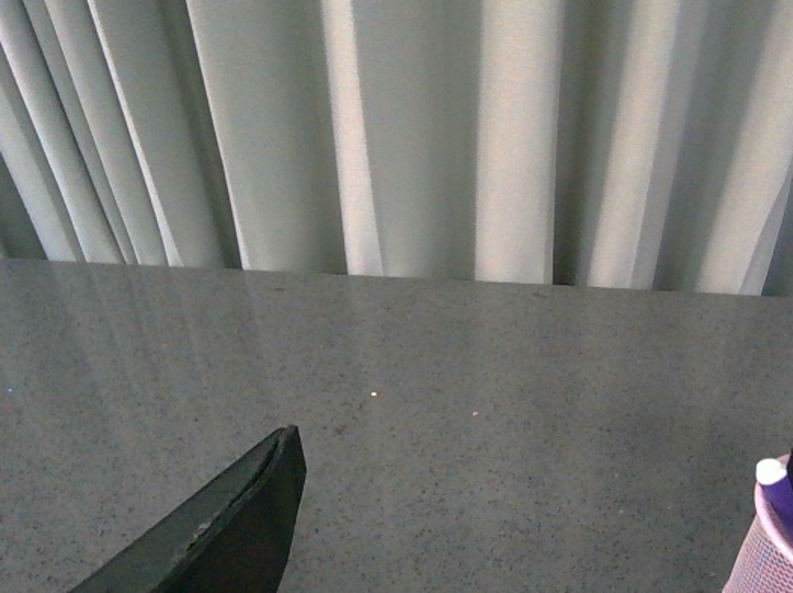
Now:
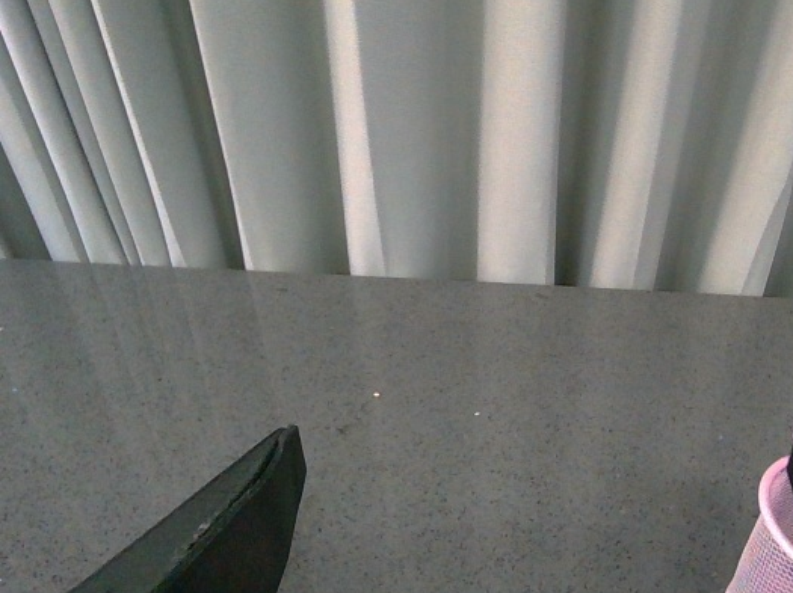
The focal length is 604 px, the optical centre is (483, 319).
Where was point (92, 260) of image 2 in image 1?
[89, 260]
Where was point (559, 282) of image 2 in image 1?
[557, 282]
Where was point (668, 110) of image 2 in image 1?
[666, 109]
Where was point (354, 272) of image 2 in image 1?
[351, 271]
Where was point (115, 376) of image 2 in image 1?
[112, 376]
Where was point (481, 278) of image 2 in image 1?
[478, 277]
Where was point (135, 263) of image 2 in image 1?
[131, 262]
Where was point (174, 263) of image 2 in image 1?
[171, 262]
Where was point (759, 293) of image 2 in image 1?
[757, 292]
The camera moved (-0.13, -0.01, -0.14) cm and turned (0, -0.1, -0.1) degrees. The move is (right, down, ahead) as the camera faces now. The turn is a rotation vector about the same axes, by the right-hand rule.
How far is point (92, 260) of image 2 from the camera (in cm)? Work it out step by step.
Same point in image 1: (89, 260)
Lens distortion: small
With the camera's turn undone = (89, 260) rotated by (0, 0.1, 0.1) degrees = (91, 259)
Disparity in x = 91 - 92 = -1 px, too small to triangulate
Depth by eye ≈ 70.0 cm
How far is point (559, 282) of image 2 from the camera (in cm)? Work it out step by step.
Same point in image 1: (557, 282)
Lens distortion: small
With the camera's turn undone = (557, 282) rotated by (0, 0.1, 0.1) degrees = (558, 282)
Disparity in x = 558 - 559 = -1 px, too small to triangulate
Depth by eye ≈ 71.7 cm
